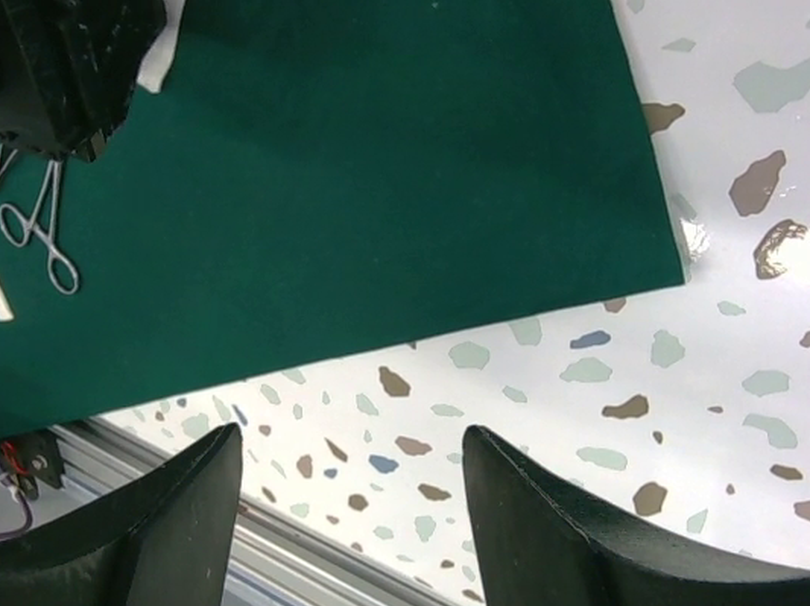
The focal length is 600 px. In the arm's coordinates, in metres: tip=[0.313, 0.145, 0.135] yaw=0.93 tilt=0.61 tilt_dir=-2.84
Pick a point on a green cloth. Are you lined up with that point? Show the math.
Green cloth: at (360, 172)
Spot straight below the gripper: (506, 276)
Gap right in the image ≈ -0.067 m
Gap up in the image ≈ 0.034 m
Image right, in the arm's axes = (cos(yaw), sin(yaw)) = (cos(0.93), sin(0.93)) = (0.598, 0.802)
Image up, in the arm's axes = (-sin(yaw), cos(yaw)) = (-0.802, 0.598)
Move = gap right · image right + gap up · image up = -0.067 · (0.598, 0.802) + 0.034 · (-0.802, 0.598) = (-0.067, -0.033) m
New position = tip + move = (0.313, 0.145) + (-0.067, -0.033) = (0.246, 0.112) m
Length of the move = √((-0.067)² + (-0.033)²) = 0.075 m
Lined up (within 0.02 m)? 0.075 ≥ 0.02, so no
